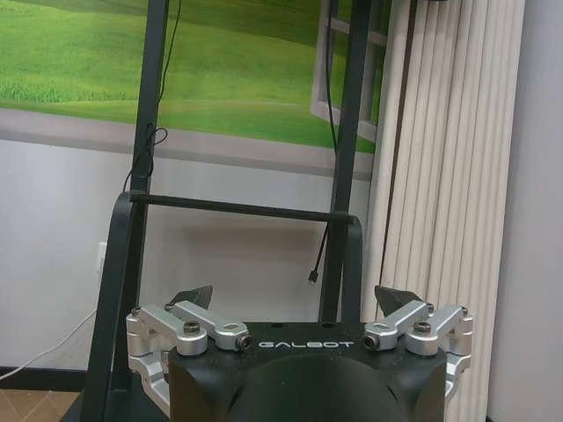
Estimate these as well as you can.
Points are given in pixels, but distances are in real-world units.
The vector from pixel (499, 65) to pixel (257, 129) has a length of 68.9 cm.
In the real scene, pixel (354, 61) and pixel (310, 197) are separated by 39.4 cm, point to point.
Along the camera's viewing axis, pixel (499, 65) is 93.3 cm out.
The distance between the lens and pixel (515, 381) is 91.3 cm.
The scene depth at pixel (257, 129) is 101.2 cm.
A string stretched from pixel (271, 295) to pixel (278, 136) would measure 47.7 cm.
The distance between the camera and pixel (278, 136) comes out to 102.0 cm.
Looking through the camera, pixel (310, 197) is about 104.1 cm away.
